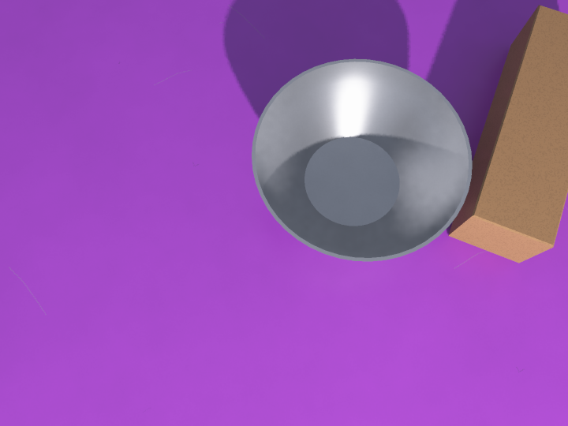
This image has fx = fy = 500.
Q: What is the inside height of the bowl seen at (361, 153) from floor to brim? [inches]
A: ~1.5 in.
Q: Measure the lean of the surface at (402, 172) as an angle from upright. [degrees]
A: ~42°.
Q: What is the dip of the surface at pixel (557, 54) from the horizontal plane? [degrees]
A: ~0°.
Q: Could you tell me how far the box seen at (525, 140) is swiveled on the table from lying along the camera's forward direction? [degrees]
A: ~23°.
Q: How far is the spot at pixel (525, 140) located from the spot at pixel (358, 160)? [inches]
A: ~3.6 in.
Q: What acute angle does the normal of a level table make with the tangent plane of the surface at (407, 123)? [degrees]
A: ~37°.
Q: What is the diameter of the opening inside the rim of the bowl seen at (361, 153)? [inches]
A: ~4.4 in.
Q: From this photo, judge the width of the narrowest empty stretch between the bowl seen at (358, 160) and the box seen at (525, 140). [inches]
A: ~0.4 in.
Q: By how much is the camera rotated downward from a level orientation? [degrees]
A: ~73°.
